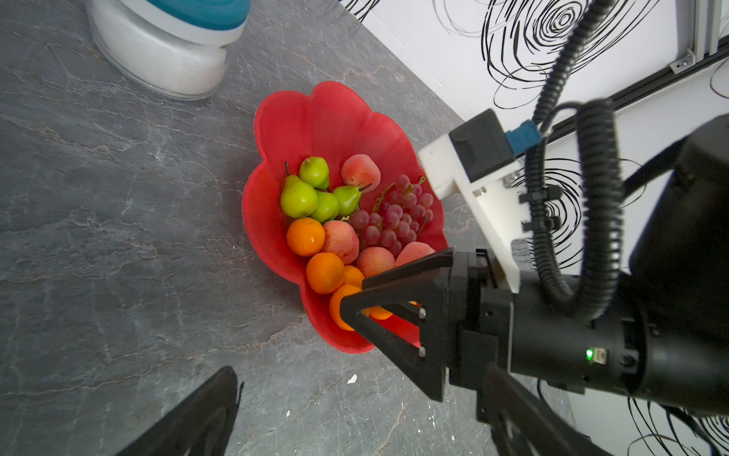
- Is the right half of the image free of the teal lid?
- Yes.
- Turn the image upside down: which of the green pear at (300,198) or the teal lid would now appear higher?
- The green pear.
